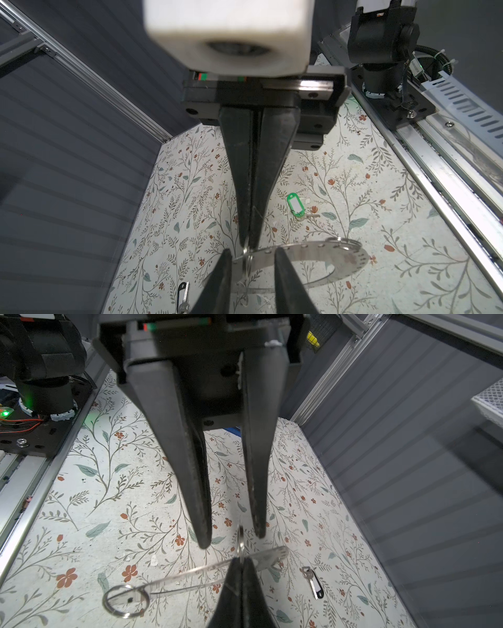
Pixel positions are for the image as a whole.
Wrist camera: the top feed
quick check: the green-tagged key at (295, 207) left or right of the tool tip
The green-tagged key at (295, 207)? right.
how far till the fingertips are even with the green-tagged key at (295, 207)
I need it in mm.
That'd be 191 mm.
